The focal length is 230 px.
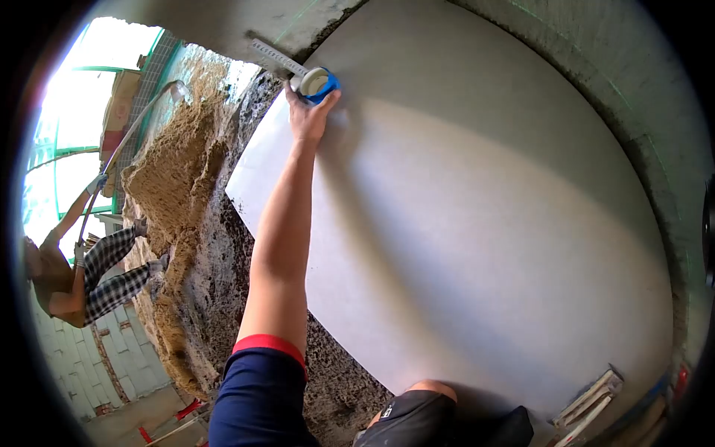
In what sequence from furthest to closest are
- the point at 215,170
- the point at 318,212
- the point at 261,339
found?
the point at 215,170
the point at 318,212
the point at 261,339

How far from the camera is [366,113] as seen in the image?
0.38m

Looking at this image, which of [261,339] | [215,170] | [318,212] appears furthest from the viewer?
[215,170]

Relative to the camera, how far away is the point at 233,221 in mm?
555

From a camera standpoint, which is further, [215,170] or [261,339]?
[215,170]

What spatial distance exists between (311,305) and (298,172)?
12.00 inches

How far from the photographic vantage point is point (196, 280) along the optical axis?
90.4cm

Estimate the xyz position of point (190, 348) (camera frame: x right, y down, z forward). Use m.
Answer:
(-1.385, 0.884, 1.142)

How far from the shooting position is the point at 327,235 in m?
0.45

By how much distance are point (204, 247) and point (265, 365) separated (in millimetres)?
922

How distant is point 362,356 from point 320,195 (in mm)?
364

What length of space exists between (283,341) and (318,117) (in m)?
0.37

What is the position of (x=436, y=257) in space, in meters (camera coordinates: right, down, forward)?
(0.106, 0.044, 0.370)

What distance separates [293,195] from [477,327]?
0.39m

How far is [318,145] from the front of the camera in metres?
0.44

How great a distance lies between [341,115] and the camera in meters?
0.41

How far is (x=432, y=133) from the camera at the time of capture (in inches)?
13.41

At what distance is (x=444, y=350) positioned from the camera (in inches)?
15.18

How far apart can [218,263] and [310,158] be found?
2.365 ft

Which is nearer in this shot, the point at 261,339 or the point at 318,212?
the point at 261,339

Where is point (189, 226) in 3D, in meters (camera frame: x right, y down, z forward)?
(-0.868, -0.021, 0.822)

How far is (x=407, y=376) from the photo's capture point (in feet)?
1.40
